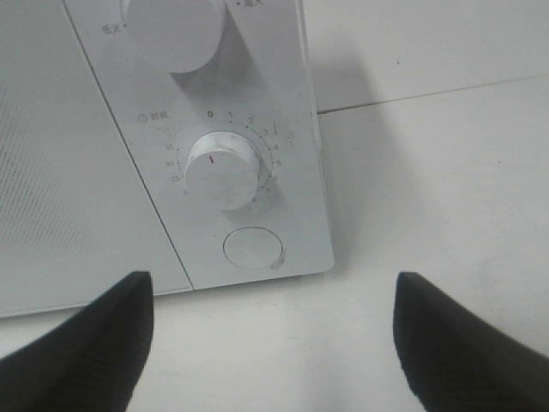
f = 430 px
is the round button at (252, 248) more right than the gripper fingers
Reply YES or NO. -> NO
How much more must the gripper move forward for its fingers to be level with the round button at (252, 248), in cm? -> 12.6 centimetres
